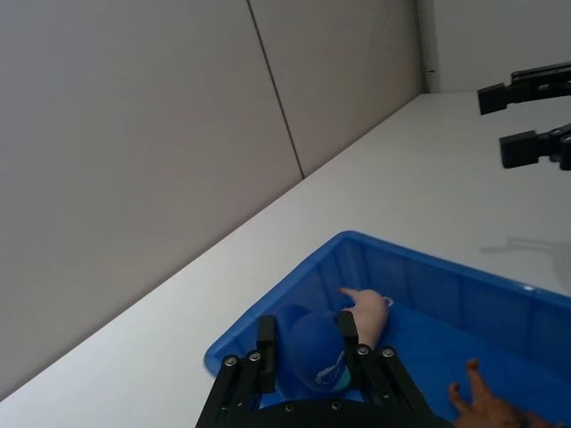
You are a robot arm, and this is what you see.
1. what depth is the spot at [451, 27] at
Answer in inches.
Along the camera's viewing axis, the spot at [451, 27] is 28.2 in out.
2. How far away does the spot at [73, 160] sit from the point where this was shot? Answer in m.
Seen from the camera, the spot at [73, 160] lies at a depth of 0.388 m.
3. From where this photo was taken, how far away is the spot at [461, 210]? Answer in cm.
Along the camera's viewing axis, the spot at [461, 210] is 42.8 cm out.
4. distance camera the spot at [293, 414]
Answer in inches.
From where the picture was taken, the spot at [293, 414] is about 4.7 in away.
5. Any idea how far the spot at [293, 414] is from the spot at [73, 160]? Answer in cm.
The direct distance between the spot at [293, 414] and the spot at [73, 160] works out to 38.1 cm.
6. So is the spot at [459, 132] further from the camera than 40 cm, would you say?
Yep
